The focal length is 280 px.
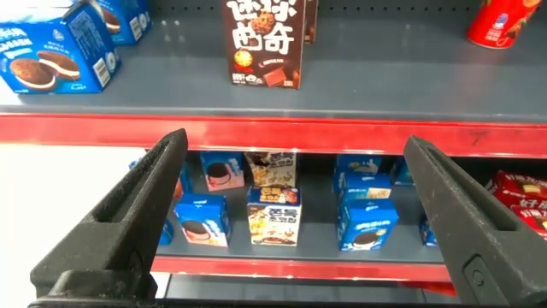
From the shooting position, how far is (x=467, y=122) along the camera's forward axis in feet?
1.017

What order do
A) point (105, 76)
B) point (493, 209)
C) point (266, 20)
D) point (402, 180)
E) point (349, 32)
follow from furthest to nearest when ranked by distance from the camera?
point (402, 180) → point (349, 32) → point (105, 76) → point (266, 20) → point (493, 209)

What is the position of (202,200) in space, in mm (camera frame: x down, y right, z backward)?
(89, -141, -580)

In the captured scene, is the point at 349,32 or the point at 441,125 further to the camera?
the point at 349,32

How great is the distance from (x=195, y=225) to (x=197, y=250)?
72mm

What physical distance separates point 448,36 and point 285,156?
360 mm

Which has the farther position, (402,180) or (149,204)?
(402,180)

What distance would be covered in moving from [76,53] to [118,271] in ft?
1.104

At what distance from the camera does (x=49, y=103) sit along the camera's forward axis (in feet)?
1.097

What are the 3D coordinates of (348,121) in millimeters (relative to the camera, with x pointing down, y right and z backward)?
(-38, 83, -305)

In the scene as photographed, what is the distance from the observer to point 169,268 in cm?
63.7

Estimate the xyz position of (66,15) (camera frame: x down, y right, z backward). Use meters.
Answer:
(-0.148, -0.215, -0.296)

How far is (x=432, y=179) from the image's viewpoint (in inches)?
3.99

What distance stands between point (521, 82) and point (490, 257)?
41.2 centimetres

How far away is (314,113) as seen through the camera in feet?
1.021

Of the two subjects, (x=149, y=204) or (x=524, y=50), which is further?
(x=524, y=50)

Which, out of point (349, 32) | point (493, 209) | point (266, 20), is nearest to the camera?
point (493, 209)

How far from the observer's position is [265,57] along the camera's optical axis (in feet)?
1.032

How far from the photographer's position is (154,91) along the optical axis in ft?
1.131

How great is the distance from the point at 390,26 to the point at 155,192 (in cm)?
50.4

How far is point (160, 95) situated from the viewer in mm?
337

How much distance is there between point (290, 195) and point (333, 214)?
0.622 feet

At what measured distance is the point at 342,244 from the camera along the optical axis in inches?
23.76
